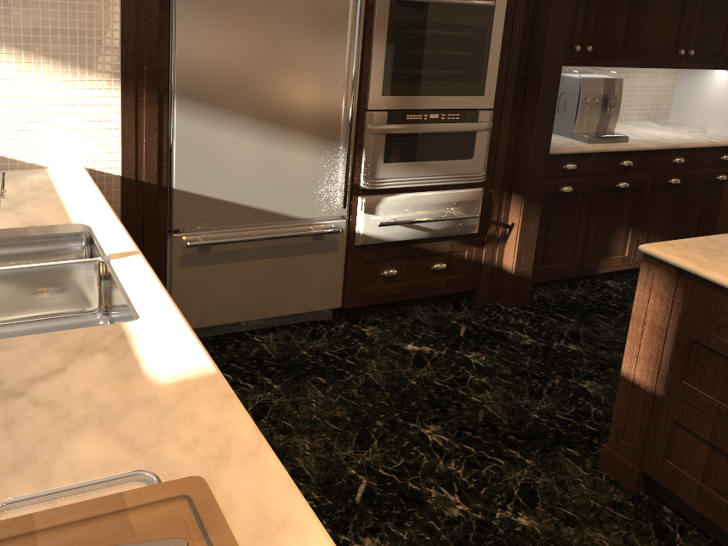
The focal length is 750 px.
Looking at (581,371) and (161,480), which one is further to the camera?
(581,371)

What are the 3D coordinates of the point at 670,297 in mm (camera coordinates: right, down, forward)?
(1044, 79, 2618)

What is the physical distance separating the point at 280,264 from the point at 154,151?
84 centimetres

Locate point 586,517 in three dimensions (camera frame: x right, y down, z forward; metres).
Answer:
(0.77, 0.84, 2.73)

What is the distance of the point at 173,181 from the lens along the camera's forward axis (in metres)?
3.23

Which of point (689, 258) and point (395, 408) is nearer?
point (689, 258)

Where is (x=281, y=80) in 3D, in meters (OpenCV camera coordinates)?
(-0.37, -0.86, 3.29)

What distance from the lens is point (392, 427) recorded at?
3.13 m

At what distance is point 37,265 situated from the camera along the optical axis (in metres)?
2.12

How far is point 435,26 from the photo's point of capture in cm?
357

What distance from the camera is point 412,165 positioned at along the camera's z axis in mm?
3775

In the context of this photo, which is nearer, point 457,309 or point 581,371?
point 581,371

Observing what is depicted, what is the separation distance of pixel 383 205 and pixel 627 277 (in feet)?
6.76

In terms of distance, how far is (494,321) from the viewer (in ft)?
13.7

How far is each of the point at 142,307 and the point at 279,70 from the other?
174 cm

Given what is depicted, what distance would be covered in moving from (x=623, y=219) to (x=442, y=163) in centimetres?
148

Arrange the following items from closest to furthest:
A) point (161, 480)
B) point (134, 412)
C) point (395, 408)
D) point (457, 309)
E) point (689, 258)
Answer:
1. point (161, 480)
2. point (134, 412)
3. point (689, 258)
4. point (395, 408)
5. point (457, 309)

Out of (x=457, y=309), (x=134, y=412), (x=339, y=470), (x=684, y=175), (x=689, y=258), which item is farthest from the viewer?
(x=684, y=175)

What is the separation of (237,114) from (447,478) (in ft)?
5.67

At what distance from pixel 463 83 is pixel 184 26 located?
1.46 m

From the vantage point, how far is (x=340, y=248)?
3777 millimetres

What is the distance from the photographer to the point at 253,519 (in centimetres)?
120

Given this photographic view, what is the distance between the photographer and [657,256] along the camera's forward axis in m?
2.62
